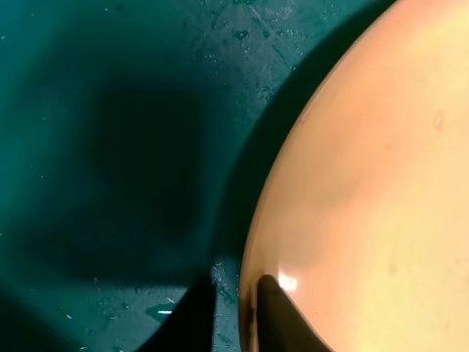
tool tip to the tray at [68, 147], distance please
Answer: ~6.1 centimeters.
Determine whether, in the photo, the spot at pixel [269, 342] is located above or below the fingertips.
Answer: Below.
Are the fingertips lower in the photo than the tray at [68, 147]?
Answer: Yes.
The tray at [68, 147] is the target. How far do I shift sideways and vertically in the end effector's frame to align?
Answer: Left 4.3 centimeters / up 4.2 centimeters.
